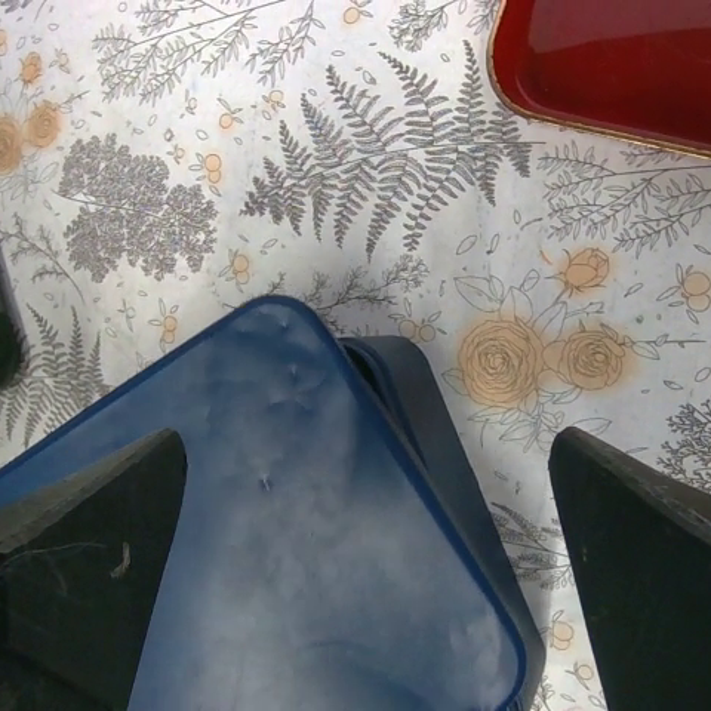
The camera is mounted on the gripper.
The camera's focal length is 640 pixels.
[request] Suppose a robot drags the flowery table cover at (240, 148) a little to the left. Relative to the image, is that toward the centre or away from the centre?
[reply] Away from the centre
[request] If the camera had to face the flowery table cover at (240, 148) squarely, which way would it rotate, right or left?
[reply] Left
